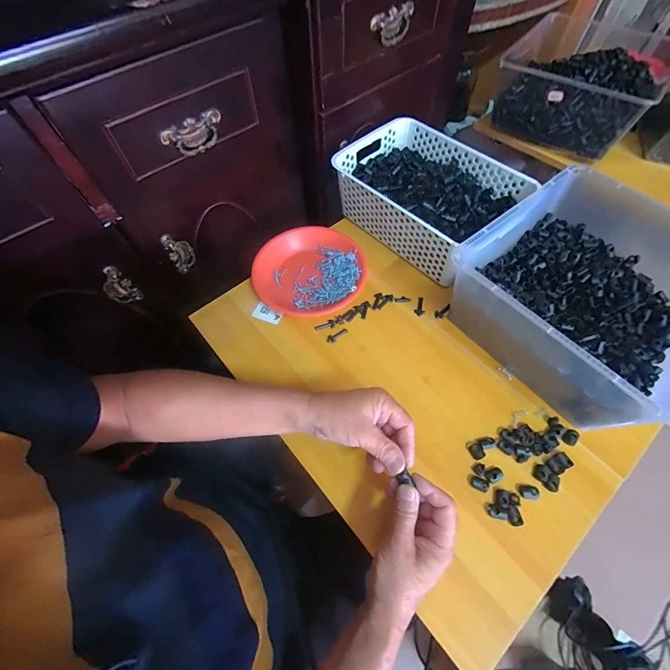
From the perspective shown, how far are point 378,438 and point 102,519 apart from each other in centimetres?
24.8

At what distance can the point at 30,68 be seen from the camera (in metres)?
0.320

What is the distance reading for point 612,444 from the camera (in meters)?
0.443

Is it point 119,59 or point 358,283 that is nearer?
point 119,59

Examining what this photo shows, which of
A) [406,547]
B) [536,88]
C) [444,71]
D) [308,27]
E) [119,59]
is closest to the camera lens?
[406,547]

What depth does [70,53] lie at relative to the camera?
329 mm

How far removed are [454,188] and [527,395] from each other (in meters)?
0.372

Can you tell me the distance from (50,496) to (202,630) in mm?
160

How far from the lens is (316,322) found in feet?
1.782

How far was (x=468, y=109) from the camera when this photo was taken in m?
1.558

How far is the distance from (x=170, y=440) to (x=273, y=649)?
0.811 ft

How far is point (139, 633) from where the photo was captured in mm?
225

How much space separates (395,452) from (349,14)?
59.2 centimetres

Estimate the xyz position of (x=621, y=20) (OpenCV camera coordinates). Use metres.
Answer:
(1.540, -1.690, 1.783)

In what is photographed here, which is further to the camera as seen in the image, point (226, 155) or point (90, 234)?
point (226, 155)

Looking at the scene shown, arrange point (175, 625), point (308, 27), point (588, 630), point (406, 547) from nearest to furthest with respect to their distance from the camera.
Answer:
point (175, 625) < point (406, 547) < point (308, 27) < point (588, 630)

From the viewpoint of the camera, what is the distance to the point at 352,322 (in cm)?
54.6

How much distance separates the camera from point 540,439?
0.443 meters

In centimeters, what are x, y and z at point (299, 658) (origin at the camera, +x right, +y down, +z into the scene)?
(-3.7, 33.8, 34.6)

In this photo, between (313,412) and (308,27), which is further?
(308,27)

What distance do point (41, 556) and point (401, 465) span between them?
0.947 feet

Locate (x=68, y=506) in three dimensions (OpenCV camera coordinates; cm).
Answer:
(-18.8, 12.1, 23.4)

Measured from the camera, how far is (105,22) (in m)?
0.327
